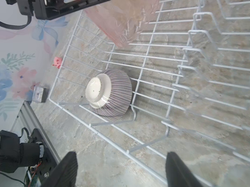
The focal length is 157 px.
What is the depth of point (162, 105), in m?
0.306
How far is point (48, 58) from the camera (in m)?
0.758
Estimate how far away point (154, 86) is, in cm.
32.8
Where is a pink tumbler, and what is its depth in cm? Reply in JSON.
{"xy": [125, 6], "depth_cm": 19.2}
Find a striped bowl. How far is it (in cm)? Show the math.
Pixel: (112, 93)
Endpoints: (99, 73), (122, 115)
Span in pixels = √((122 − 99)² + (115 − 73)²) = 48 px
Actual span ≈ 9.4 cm
Depth = focal length × actual span ÷ span in pixels = 157 × 9.4 ÷ 48 = 30.7 cm
